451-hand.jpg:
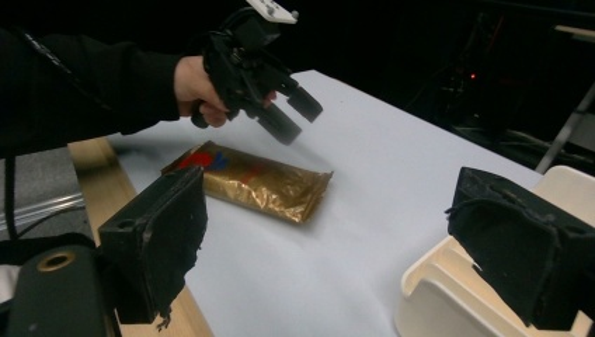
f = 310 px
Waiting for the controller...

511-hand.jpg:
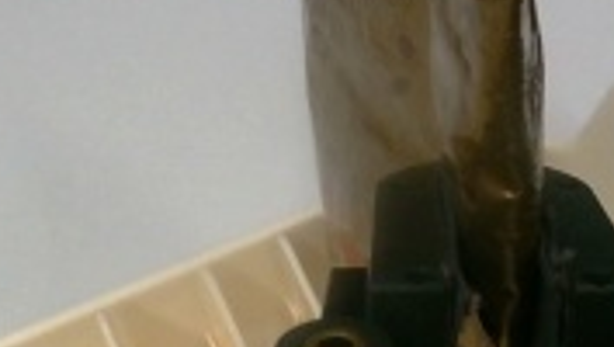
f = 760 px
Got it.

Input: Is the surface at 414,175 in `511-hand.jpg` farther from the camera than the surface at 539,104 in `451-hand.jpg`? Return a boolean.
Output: False
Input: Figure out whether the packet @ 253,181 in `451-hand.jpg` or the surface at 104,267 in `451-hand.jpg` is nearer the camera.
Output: The surface at 104,267 in `451-hand.jpg`
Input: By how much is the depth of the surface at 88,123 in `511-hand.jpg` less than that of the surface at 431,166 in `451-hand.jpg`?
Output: 16.1 cm
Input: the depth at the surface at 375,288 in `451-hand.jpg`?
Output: Approximately 27.8 cm
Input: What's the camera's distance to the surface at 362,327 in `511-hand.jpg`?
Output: Approximately 7.5 cm
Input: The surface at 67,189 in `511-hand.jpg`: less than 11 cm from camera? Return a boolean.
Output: False
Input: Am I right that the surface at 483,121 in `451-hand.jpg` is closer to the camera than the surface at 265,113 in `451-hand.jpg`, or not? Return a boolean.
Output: False
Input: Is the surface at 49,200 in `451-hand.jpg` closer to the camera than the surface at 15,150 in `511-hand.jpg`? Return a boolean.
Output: False
